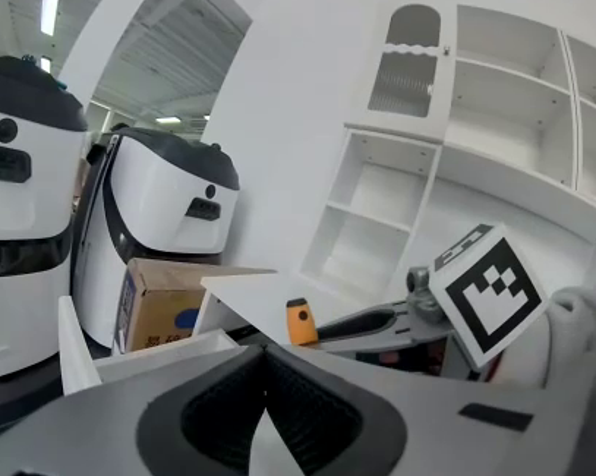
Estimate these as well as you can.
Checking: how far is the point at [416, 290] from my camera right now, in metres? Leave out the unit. 0.178
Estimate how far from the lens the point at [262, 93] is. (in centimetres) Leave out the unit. 117.4
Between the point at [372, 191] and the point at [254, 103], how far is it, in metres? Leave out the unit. 0.903
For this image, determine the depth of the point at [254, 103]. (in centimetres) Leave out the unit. 120.1
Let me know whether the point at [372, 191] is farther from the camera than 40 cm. Yes
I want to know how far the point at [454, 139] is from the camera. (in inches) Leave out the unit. 28.9
